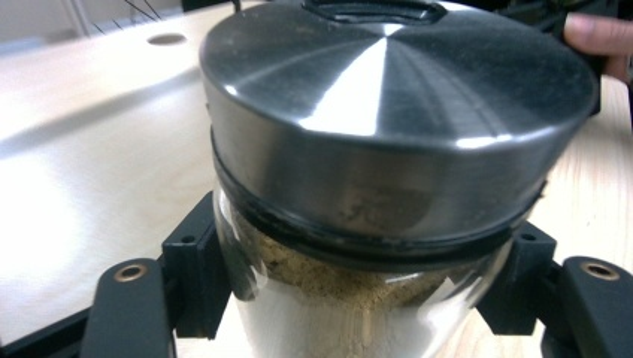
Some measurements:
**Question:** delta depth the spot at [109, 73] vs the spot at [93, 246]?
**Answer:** around 22.0 cm

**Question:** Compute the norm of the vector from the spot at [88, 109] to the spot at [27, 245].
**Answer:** around 20.7 cm

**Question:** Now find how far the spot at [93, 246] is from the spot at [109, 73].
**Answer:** around 32.5 cm

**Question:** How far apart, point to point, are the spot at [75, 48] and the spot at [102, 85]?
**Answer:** around 16.7 cm

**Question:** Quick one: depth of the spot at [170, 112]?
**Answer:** around 38.7 cm

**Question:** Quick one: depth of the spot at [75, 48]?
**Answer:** around 52.5 cm

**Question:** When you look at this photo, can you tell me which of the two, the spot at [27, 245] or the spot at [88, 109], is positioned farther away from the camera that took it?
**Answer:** the spot at [88, 109]

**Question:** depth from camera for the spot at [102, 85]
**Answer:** around 43.1 cm

